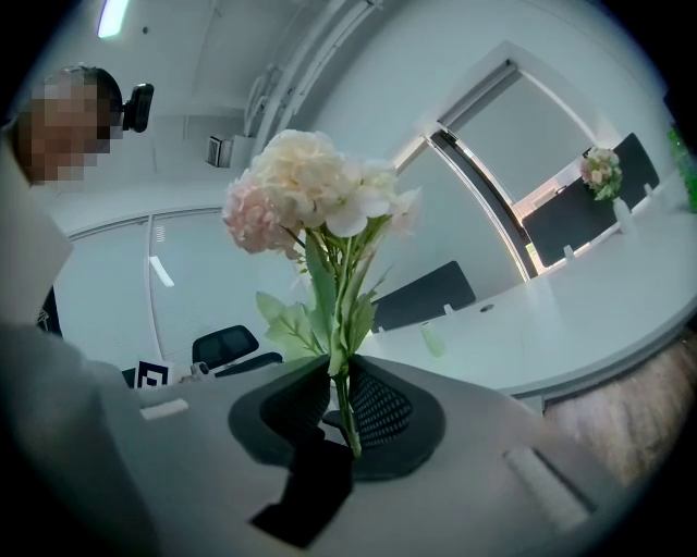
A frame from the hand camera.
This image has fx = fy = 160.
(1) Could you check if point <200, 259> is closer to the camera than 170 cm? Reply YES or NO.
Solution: YES
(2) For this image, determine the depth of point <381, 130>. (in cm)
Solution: Point <381, 130> sits 84.6 cm from the camera.
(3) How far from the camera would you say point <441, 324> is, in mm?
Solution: From the viewpoint of this photo, point <441, 324> is 729 mm away.
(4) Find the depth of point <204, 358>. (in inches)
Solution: Along the camera's viewing axis, point <204, 358> is 22.7 in out.
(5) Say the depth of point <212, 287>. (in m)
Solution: Relative to the camera, point <212, 287> sits at a depth of 0.988 m.
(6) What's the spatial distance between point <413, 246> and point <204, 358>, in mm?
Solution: The distance from point <413, 246> to point <204, 358> is 1334 mm.
